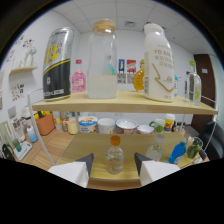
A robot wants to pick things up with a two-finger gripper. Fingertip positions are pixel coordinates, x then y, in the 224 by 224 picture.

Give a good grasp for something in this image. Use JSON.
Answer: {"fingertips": [[105, 149], [124, 150]]}

